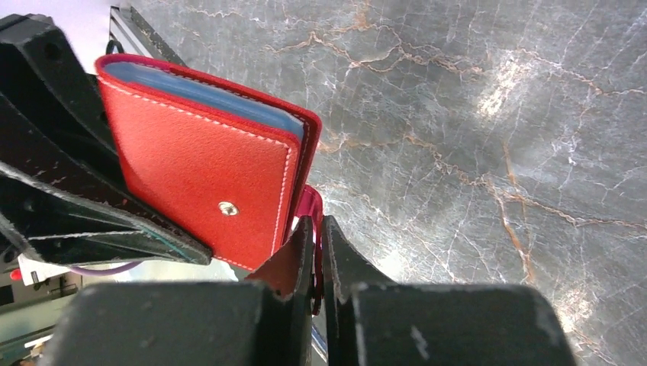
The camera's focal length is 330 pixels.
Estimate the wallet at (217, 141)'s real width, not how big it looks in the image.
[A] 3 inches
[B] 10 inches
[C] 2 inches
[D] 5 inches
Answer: [A]
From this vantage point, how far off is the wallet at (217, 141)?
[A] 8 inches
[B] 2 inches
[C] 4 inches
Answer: [C]
